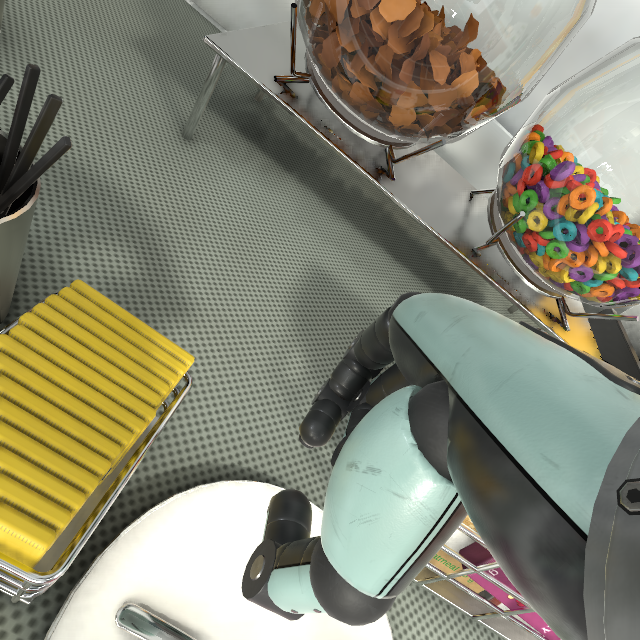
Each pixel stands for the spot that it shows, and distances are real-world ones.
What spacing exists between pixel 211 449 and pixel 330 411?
0.111 metres

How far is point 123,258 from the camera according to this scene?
29.5 centimetres

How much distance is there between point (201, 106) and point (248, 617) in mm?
400

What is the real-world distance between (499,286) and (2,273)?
0.389 metres

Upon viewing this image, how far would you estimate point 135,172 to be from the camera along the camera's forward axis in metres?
0.351

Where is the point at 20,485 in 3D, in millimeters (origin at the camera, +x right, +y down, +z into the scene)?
(-94, 52, 133)

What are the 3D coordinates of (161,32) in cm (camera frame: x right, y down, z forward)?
(-19.4, -35.2, 51.7)

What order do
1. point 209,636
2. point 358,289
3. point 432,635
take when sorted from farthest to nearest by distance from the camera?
point 358,289 > point 432,635 > point 209,636

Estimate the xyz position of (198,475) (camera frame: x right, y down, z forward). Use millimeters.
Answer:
(-69, 88, 240)

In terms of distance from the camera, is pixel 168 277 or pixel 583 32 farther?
pixel 583 32

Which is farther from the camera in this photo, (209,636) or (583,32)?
(583,32)

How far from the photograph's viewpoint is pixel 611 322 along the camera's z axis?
0.621 m

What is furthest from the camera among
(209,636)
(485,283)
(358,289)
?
(485,283)

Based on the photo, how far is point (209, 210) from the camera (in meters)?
0.378

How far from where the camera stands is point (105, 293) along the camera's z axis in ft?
0.890

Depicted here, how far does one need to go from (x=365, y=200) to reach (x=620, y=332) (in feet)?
1.328

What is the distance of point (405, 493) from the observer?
0.085 m

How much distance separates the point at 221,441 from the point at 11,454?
5.26 inches

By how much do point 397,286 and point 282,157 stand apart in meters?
0.210

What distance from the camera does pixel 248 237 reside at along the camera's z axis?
388 millimetres

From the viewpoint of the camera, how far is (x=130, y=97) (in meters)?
0.406

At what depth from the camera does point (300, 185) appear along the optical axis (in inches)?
19.70

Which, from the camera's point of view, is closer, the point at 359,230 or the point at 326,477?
the point at 326,477
